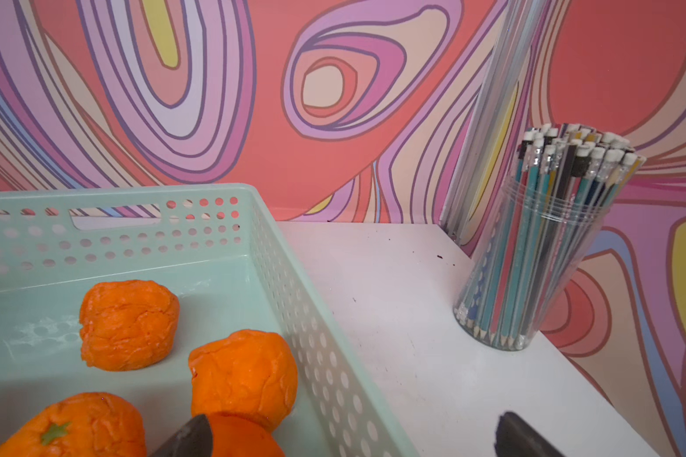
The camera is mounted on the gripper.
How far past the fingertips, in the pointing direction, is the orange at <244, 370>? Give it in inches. 2.7 in.
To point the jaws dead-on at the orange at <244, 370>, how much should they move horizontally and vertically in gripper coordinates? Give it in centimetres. Left by 6.8 cm and down by 4.5 cm.
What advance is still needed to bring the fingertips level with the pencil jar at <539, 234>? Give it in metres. 0.162 m.
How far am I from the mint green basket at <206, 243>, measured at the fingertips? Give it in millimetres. 301 mm.
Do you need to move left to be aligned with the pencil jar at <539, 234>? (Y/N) N.
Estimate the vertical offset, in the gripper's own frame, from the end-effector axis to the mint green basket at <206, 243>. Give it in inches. Down by 1.7 in.
